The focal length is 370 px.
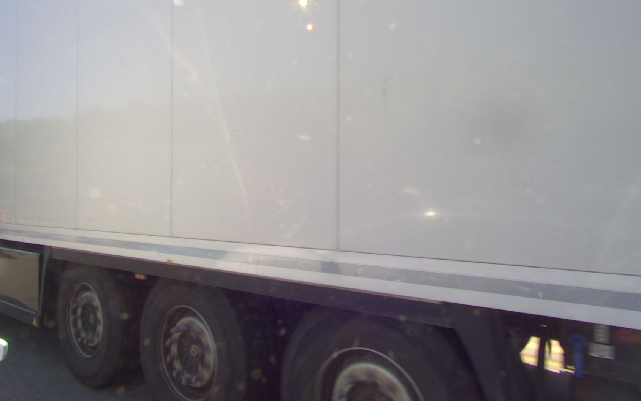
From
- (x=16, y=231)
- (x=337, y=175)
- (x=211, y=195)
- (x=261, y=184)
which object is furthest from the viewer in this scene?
(x=16, y=231)

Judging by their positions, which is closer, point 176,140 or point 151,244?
point 176,140

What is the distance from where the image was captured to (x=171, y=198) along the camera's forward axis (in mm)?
2329

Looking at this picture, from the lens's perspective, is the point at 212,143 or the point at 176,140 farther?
the point at 176,140

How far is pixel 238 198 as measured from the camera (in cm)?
204

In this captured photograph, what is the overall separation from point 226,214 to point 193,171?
0.37 meters

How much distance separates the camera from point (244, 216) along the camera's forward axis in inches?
78.2

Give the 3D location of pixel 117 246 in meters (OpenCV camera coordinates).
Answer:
(-1.34, 0.29, 2.54)

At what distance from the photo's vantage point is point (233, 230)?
2020 millimetres

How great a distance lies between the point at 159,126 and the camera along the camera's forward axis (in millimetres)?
2404

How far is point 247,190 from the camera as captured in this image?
2012 mm

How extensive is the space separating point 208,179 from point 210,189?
0.06m

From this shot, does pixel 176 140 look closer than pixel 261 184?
No

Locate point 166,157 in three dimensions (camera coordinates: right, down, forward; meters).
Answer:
(-0.95, -0.26, 2.35)

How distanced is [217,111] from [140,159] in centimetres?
76

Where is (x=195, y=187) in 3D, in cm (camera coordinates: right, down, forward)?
(-72, -7, 221)

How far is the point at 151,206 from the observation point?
8.01 ft

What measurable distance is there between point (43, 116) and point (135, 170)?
1.50 m

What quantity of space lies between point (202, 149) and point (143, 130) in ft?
1.98

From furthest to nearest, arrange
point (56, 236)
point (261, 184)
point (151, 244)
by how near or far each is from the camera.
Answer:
1. point (56, 236)
2. point (151, 244)
3. point (261, 184)

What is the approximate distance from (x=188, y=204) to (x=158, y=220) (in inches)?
11.3

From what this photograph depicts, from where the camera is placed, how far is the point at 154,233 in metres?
2.43

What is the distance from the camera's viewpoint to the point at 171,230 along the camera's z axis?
2.31 m
